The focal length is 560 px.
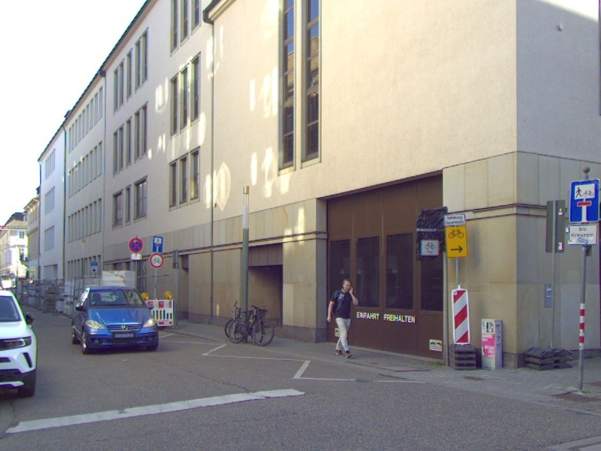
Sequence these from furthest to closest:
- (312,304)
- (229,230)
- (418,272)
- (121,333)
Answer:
(229,230) → (312,304) → (418,272) → (121,333)

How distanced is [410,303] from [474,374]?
13.0ft

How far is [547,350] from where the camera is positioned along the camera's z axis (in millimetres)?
10711

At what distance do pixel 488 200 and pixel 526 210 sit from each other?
70cm

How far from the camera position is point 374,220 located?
15.1 metres

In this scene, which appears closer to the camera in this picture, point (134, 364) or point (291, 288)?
point (134, 364)

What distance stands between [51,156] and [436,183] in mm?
55105

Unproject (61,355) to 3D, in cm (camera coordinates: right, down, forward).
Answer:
(-523, 273, 1173)

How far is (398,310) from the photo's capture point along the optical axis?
46.3 ft

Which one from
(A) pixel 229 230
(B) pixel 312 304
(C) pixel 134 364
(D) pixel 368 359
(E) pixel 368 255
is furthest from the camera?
(A) pixel 229 230

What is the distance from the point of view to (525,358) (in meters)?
10.9

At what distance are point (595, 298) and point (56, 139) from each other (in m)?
54.6

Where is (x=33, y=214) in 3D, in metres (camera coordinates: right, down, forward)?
(-35.04, -1.47, 71.06)

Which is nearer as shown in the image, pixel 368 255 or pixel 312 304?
pixel 312 304

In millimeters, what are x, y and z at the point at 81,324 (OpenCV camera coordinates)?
(-5163, 2223, 12660)

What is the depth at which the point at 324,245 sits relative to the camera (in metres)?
16.9

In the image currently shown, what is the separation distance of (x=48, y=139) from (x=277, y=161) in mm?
48988

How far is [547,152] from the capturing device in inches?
461

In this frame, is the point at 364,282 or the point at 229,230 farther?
the point at 229,230

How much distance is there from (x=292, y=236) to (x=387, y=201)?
3942 mm

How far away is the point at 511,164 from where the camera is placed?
1120 centimetres

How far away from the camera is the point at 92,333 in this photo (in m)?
12.6

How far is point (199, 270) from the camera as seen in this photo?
23740 millimetres
